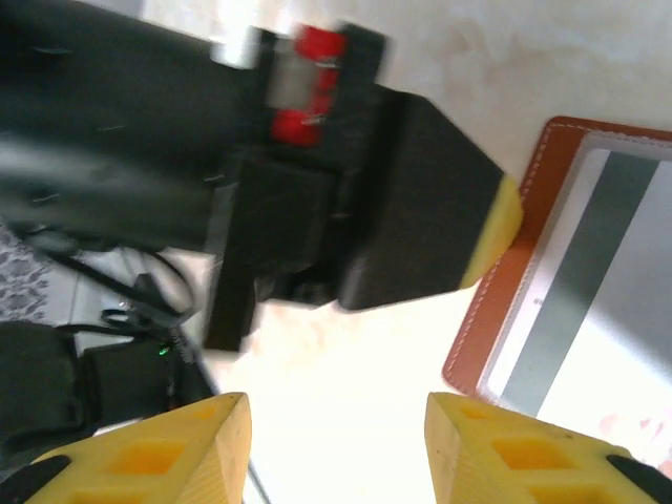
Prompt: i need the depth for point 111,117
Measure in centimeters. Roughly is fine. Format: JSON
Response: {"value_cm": 8}

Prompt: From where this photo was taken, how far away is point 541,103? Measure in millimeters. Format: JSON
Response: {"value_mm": 140}

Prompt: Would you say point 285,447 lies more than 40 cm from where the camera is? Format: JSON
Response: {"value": false}

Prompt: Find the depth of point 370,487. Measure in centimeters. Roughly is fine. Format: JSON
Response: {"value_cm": 20}

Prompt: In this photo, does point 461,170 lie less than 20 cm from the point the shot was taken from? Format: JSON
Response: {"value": true}

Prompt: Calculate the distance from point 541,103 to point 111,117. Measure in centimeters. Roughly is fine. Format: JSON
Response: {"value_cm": 13}

